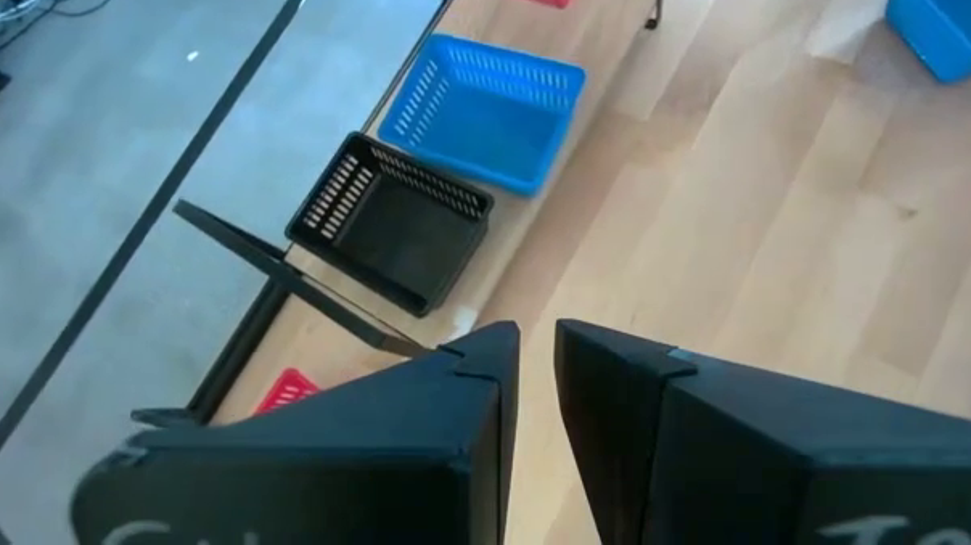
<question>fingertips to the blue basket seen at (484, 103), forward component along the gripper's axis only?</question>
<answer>430 mm</answer>
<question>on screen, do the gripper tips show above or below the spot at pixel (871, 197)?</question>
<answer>below</answer>
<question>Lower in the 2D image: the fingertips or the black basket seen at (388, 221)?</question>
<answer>the fingertips</answer>
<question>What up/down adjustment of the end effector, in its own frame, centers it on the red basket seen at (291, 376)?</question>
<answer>down: 201 mm</answer>
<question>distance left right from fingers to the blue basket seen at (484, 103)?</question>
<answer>left: 10 mm</answer>
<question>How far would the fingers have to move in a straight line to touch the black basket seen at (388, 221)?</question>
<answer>409 mm</answer>
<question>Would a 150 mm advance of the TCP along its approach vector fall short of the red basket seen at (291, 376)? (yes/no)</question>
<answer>yes</answer>
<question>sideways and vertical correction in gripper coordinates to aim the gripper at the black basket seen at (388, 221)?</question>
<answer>left: 103 mm, then down: 79 mm</answer>
